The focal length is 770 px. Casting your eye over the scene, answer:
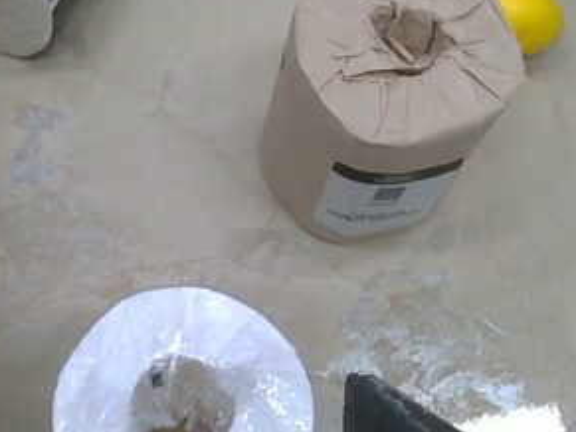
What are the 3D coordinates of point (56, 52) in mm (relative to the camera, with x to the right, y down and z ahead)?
(-148, -104, 482)

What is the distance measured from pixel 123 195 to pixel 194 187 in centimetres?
4.1

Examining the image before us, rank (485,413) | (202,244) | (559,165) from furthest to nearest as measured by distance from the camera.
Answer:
(559,165) > (202,244) > (485,413)

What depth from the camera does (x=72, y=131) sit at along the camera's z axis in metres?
0.456

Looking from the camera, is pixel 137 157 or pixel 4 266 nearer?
pixel 4 266

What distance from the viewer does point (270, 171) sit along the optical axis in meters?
0.437

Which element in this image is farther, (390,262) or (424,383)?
(390,262)

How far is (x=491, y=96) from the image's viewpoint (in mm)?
356

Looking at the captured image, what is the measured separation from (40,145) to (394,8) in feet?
0.712

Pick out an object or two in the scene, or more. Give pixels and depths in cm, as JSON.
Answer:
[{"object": "upright black roll", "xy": [183, 419], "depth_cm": 28.3}]

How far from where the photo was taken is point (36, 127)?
454 mm

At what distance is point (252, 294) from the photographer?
419 mm

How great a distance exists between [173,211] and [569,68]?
26.6 cm

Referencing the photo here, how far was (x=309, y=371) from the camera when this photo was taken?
403 mm

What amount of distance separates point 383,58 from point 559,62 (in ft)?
0.676

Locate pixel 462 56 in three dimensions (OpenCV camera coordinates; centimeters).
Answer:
(7.6, -7.0, 36.2)

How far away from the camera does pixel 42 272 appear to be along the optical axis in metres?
0.411

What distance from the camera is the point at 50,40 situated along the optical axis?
48.6 cm
